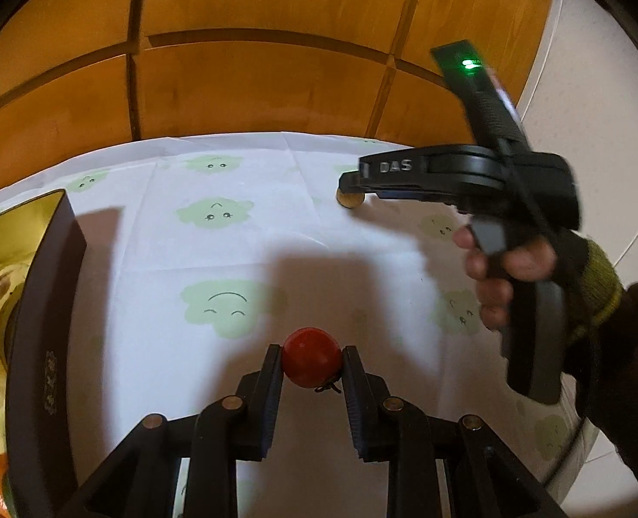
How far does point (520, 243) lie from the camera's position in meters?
0.110

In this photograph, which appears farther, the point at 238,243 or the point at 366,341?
the point at 238,243

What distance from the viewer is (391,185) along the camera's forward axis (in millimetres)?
142

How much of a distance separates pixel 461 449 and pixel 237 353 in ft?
0.404

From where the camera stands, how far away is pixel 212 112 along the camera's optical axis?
327 mm

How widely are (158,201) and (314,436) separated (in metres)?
0.232

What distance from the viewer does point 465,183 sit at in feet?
0.338

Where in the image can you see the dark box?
(39,349)

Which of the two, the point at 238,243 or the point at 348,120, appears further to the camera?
the point at 348,120

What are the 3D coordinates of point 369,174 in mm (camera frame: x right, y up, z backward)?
(29, 49, -147)

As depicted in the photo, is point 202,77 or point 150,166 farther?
point 202,77

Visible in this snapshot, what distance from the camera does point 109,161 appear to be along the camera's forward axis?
249 mm

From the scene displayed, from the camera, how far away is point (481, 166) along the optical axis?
96 millimetres

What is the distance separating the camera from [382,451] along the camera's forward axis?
6.2 centimetres

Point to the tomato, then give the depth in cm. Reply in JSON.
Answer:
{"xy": [312, 356], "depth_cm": 10.7}

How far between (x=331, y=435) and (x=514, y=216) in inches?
5.77

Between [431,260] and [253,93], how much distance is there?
329mm

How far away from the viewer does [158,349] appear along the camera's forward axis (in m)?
0.127

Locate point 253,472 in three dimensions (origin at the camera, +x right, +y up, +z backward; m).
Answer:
(-0.031, -0.102, -0.094)
